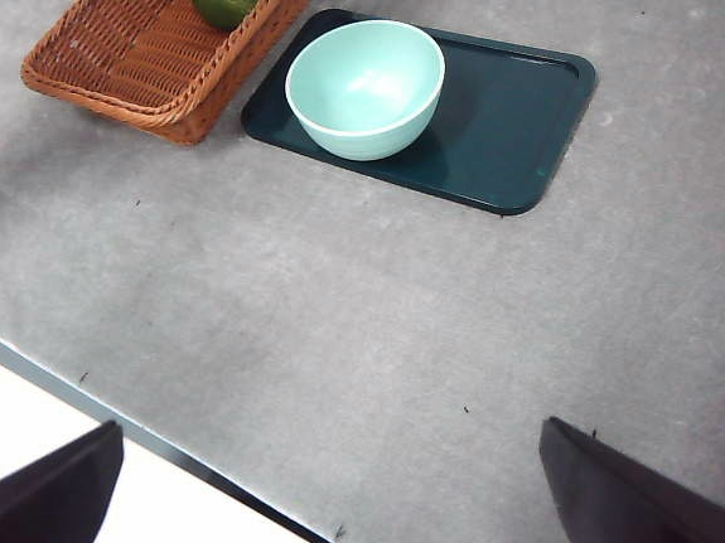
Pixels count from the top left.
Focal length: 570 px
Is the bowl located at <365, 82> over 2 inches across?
Yep
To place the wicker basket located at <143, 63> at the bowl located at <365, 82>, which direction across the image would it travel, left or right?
Right
